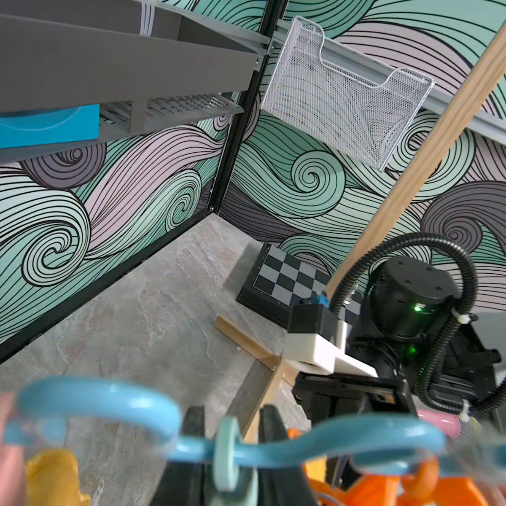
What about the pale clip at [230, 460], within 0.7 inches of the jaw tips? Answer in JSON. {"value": false}
